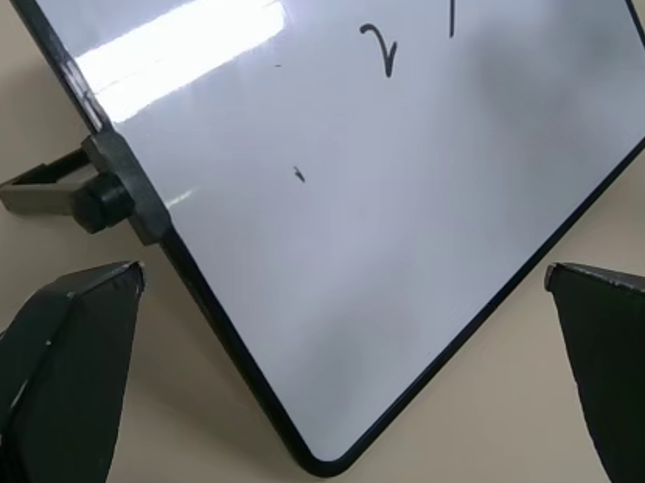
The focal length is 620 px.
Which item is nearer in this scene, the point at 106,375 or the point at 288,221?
the point at 106,375

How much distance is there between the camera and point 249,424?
19.5 cm

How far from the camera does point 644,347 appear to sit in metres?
0.080

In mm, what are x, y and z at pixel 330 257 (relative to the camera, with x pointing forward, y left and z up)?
(191, -2, -5)

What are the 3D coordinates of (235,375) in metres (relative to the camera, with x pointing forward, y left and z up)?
(0.203, 0.029, -0.044)

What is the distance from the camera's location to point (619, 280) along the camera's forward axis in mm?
87

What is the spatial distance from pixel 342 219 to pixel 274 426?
6.6 cm

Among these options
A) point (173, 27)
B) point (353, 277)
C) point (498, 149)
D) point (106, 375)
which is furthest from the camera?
point (498, 149)

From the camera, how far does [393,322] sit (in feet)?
0.668

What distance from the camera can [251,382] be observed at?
6.89 inches

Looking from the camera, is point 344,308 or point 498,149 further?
point 498,149

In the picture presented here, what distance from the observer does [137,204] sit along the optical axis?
152mm

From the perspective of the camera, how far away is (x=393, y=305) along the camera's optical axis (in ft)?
0.670

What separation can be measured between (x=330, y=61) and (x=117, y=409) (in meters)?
0.138

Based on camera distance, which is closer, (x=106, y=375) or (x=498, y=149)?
(x=106, y=375)

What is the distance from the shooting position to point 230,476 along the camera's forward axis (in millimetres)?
186

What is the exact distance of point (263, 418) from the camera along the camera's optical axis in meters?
0.197

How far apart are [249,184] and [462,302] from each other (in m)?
0.092

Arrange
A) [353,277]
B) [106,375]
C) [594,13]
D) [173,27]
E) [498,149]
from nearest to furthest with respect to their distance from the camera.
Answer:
[106,375] < [173,27] < [353,277] < [498,149] < [594,13]

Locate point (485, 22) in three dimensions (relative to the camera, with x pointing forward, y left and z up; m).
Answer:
(0.236, -0.062, 0.084)

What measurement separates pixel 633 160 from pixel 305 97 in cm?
18.0

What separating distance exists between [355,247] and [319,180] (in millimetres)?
24

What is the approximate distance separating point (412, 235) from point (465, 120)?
51 mm
